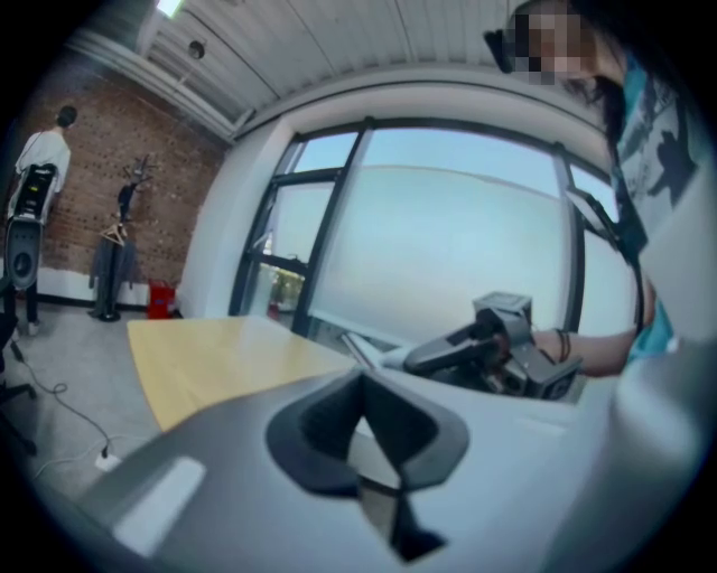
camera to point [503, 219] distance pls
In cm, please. about 87.6 cm
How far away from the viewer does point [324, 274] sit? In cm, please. about 128.1 cm
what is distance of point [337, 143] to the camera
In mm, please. about 1484 mm
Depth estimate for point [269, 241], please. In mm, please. about 1682 mm
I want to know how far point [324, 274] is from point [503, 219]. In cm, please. about 133.6 cm
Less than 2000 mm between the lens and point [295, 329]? yes
